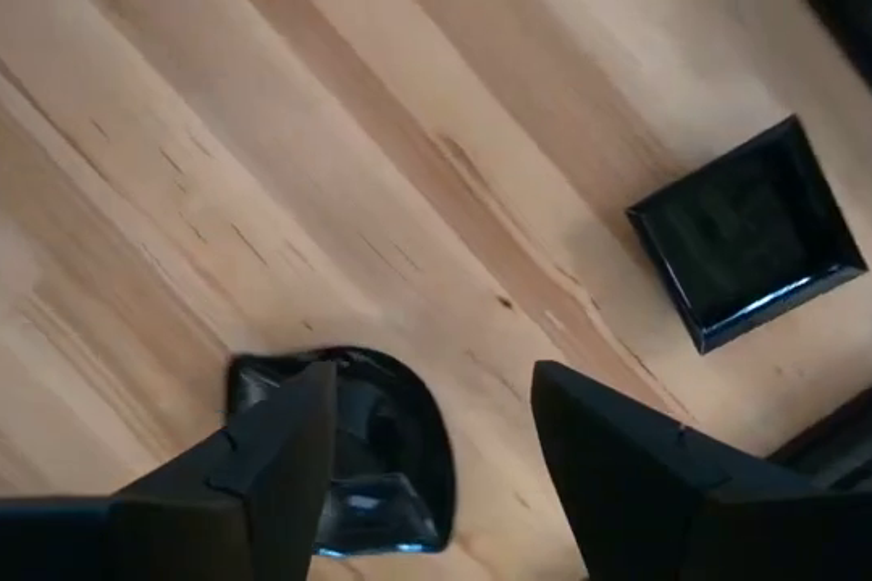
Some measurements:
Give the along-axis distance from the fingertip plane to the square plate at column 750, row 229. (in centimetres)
about 8.5 centimetres
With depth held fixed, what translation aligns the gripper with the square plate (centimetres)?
11.7 centimetres right, then 1.1 centimetres up
